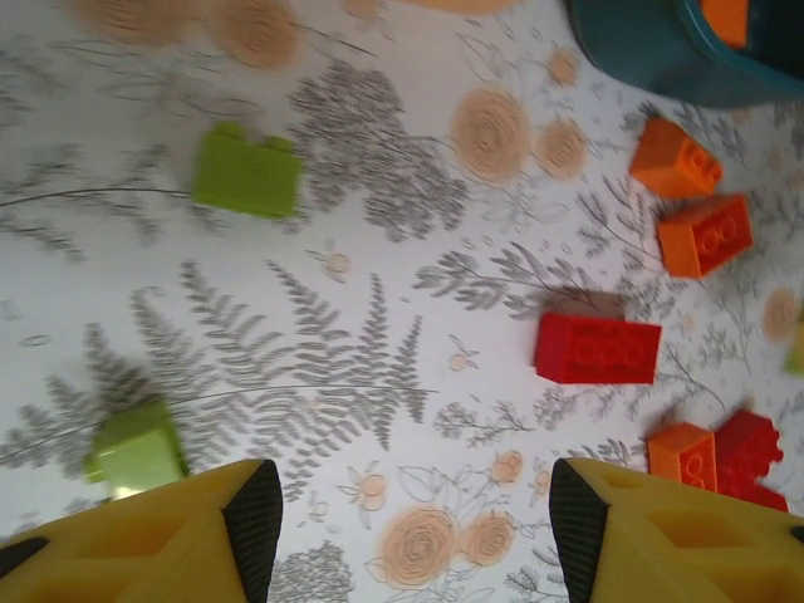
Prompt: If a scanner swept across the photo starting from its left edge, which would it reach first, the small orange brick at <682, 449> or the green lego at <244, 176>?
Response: The green lego

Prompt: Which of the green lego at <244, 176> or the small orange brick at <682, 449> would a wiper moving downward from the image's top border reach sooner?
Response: The green lego

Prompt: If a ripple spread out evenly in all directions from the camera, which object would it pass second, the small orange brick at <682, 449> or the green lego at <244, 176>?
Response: The small orange brick

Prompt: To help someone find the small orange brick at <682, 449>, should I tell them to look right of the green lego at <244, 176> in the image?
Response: Yes

